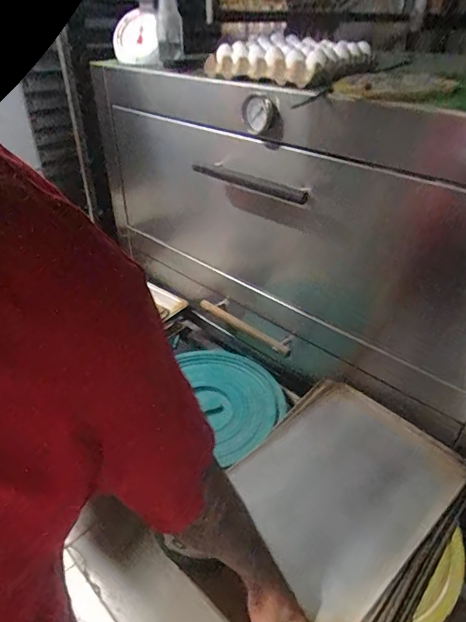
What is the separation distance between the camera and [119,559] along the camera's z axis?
1.294m

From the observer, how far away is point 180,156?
48.26 inches

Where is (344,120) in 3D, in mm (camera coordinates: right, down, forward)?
(215, -368, 806)

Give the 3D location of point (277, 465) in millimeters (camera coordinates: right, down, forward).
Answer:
(110, 380, 1023)

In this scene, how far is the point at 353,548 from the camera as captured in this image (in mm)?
900

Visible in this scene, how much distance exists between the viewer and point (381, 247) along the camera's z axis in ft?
2.839

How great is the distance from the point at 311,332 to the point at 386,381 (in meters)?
0.215

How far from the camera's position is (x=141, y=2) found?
111.8cm

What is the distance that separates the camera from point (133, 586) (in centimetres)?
124.8

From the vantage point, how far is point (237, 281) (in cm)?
120.0

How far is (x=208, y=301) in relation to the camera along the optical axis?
125.0cm

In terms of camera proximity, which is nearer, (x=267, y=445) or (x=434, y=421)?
(x=434, y=421)

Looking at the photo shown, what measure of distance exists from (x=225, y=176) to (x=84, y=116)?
63.9 cm

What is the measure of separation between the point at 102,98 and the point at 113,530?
53.84 inches

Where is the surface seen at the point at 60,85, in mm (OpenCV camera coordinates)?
(-548, -715, 1323)

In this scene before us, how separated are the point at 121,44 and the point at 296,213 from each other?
2.481ft

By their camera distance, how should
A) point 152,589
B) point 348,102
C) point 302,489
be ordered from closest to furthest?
point 348,102 → point 302,489 → point 152,589

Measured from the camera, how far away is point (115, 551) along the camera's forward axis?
130.5cm

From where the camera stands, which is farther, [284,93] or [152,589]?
[152,589]

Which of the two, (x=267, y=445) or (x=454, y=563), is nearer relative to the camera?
(x=454, y=563)

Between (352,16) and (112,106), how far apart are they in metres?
1.202

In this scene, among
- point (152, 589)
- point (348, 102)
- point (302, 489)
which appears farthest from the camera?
point (152, 589)

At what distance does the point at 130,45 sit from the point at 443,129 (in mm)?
955
